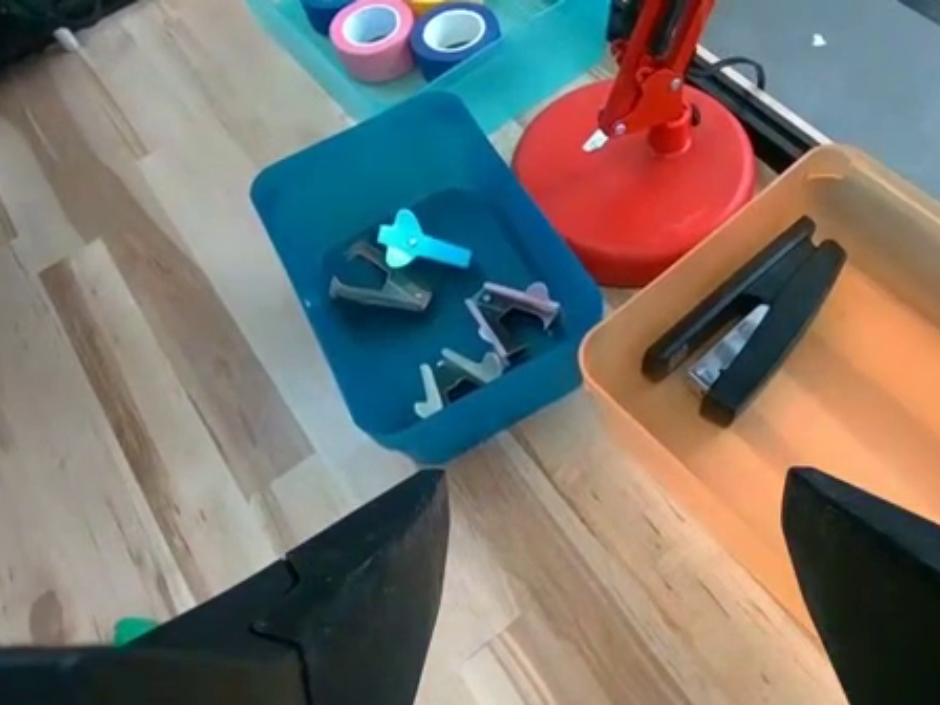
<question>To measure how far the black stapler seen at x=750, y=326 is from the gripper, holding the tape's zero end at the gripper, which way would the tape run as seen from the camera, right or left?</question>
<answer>right</answer>
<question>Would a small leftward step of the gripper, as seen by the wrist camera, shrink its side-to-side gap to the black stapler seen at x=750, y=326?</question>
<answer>no</answer>
